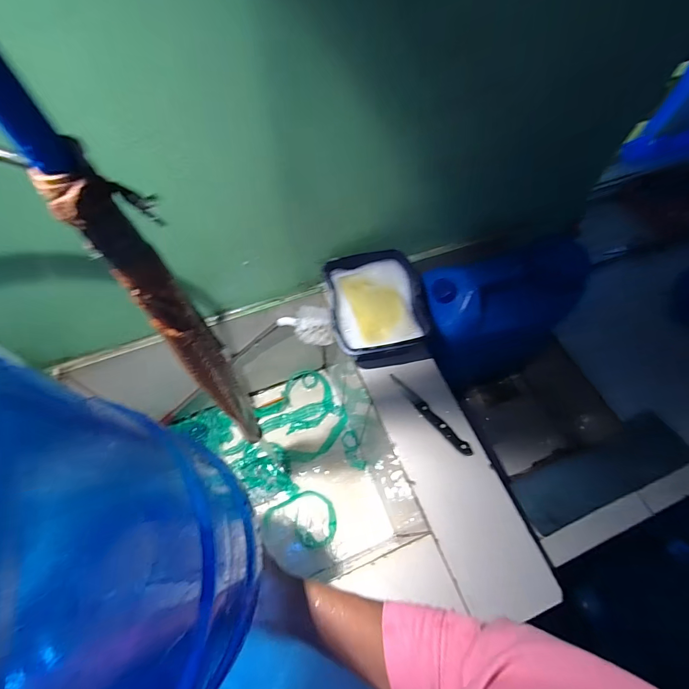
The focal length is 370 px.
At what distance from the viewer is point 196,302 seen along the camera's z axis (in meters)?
0.646

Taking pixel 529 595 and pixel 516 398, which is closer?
pixel 529 595

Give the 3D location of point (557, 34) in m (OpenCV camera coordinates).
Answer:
(0.406, -0.592, 0.705)

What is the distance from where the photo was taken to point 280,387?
3.329ft

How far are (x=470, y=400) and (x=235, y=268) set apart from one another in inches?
28.32

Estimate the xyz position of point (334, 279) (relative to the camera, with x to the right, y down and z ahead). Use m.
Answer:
(-0.018, -0.123, 0.693)

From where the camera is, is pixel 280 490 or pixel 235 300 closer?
pixel 235 300

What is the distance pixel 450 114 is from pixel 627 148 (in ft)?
2.021

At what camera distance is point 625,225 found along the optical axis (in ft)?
3.710

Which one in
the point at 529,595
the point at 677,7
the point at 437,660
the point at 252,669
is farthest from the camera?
the point at 677,7

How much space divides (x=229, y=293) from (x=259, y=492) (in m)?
0.517

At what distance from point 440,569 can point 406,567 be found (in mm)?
48

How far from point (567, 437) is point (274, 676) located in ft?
2.915

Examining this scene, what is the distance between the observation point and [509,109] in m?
0.826

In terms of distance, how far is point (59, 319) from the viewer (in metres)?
0.635

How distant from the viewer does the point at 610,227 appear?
3.799ft

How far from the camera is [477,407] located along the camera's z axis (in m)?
1.005

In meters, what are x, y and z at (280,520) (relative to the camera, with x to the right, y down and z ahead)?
(-0.152, 0.418, 0.875)

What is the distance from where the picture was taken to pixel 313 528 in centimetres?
86.3

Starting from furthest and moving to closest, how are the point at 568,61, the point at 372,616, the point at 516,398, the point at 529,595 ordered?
1. the point at 516,398
2. the point at 568,61
3. the point at 529,595
4. the point at 372,616

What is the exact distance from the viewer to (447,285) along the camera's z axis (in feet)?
2.195

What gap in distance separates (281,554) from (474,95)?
114.3cm

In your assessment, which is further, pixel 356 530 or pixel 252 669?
pixel 356 530
